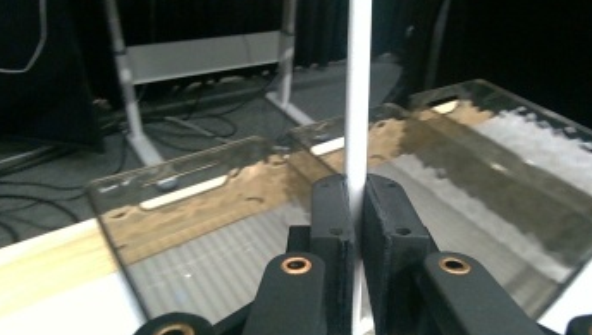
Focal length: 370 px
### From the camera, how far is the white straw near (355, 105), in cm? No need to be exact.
12 cm.

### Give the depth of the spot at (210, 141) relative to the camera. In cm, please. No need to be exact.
Looks like 170 cm.

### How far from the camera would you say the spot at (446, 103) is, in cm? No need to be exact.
It's roughly 52 cm from the lens.

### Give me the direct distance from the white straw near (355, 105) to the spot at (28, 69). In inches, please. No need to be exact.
That's roughly 56 in.

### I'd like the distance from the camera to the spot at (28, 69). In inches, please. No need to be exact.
About 48 in from the camera.

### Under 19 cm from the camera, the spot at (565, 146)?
nope

